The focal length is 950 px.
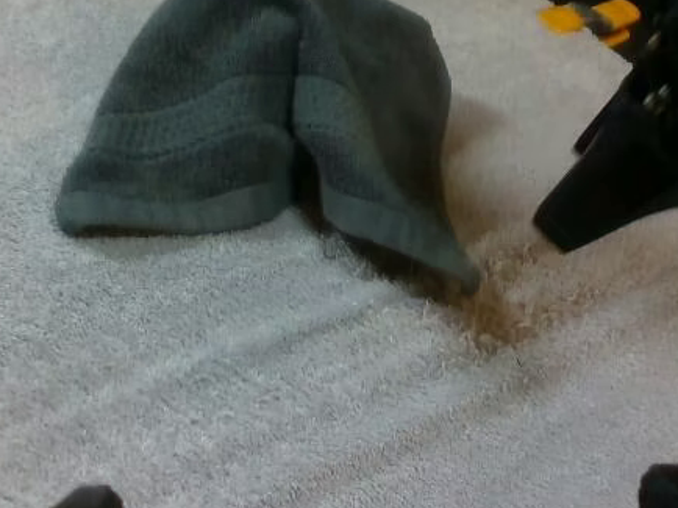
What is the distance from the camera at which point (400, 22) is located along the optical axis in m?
0.552

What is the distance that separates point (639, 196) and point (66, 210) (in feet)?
0.818

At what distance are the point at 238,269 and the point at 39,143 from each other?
0.390 ft

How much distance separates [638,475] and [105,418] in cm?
23.8

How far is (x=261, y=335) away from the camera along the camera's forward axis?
0.424m

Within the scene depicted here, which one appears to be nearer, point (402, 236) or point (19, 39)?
point (402, 236)

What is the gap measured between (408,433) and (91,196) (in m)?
0.181

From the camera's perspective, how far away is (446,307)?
472 mm

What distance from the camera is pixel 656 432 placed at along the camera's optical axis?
0.453 m

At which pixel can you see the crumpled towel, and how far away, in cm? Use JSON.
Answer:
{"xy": [278, 105], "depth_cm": 47.8}

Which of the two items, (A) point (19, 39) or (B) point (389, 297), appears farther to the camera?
(A) point (19, 39)

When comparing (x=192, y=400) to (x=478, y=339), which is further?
(x=478, y=339)

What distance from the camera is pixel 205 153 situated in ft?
1.507

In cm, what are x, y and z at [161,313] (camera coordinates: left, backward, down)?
(7.8, -41.7, 2.6)

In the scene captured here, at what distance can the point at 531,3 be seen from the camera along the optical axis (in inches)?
29.61

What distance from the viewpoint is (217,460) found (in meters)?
0.371

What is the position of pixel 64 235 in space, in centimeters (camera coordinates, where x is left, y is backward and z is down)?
(12.4, -43.4, -0.8)

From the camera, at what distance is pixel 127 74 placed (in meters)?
0.463
